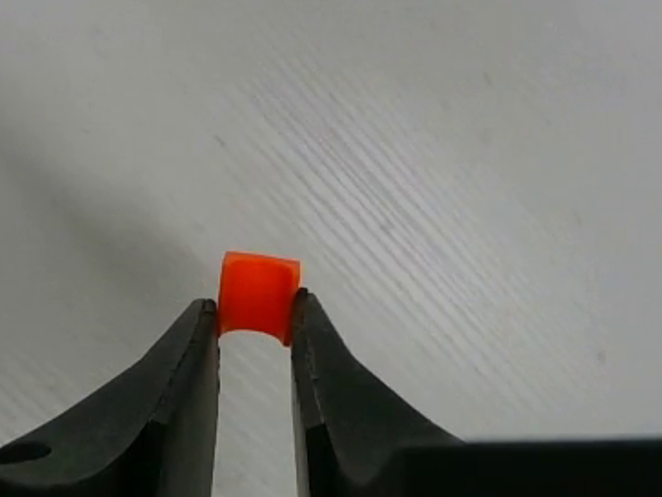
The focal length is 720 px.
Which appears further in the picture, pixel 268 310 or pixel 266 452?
pixel 266 452

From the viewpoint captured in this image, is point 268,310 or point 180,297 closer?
point 268,310

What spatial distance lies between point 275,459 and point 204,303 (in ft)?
0.36

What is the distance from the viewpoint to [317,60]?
0.23 metres

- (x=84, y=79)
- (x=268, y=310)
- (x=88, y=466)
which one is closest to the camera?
(x=88, y=466)

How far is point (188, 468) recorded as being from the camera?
93mm

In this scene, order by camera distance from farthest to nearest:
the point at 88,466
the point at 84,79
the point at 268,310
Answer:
the point at 84,79
the point at 268,310
the point at 88,466

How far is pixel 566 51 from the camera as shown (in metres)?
0.24

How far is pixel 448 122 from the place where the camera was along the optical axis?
237 millimetres

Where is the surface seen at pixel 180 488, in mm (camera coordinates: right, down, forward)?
(-18, 29, 88)

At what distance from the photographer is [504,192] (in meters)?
0.24

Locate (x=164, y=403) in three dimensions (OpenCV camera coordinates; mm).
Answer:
(-21, 19, 89)

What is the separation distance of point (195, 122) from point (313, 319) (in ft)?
0.38

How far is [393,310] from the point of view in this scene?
23.8cm

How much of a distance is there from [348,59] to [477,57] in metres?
0.04

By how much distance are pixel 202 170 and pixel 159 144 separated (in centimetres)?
1.6

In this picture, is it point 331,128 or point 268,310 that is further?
point 331,128

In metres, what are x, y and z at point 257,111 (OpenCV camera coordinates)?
(-0.023, -0.043, 0.225)

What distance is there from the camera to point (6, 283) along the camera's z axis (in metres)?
0.21

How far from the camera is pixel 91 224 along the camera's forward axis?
21.8 cm

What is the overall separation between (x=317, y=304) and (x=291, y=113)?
0.342ft

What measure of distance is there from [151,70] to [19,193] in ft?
0.18

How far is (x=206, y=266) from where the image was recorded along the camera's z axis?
22.5cm
